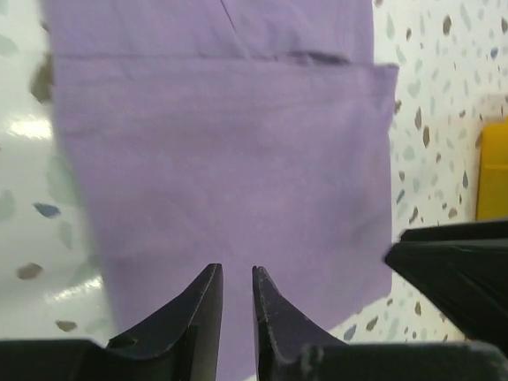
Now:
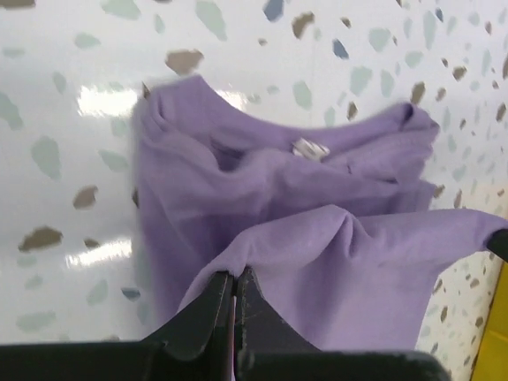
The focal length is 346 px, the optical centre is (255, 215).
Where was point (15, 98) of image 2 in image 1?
out of view
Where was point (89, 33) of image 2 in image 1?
out of view
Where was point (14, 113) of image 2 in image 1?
out of view
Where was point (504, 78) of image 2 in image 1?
out of view
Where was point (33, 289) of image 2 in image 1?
out of view
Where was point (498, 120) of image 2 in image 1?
[445, 34]
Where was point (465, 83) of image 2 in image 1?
out of view
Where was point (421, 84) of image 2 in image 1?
out of view
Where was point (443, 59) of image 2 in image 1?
out of view
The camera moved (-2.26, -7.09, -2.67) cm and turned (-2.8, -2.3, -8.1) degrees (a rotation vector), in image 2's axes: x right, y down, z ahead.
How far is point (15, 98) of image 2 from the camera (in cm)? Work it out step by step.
In image 1: out of view, so can't triangulate
Depth ≈ 15.1 cm
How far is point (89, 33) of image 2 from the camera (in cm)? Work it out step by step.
In image 1: out of view, so can't triangulate
Depth ≈ 15.9 cm
